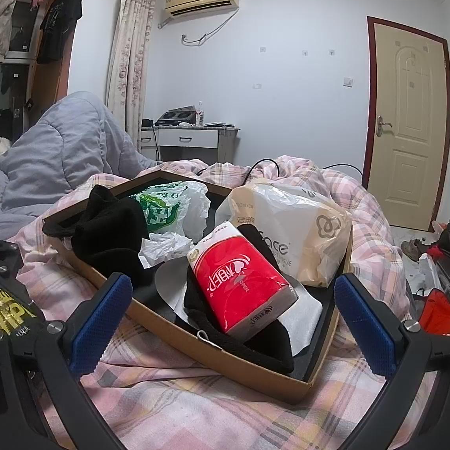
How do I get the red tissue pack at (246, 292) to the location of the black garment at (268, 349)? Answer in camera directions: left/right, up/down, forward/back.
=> 1.5cm right, 4.1cm down, 0.5cm back.
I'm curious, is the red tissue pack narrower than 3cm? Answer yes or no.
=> No.
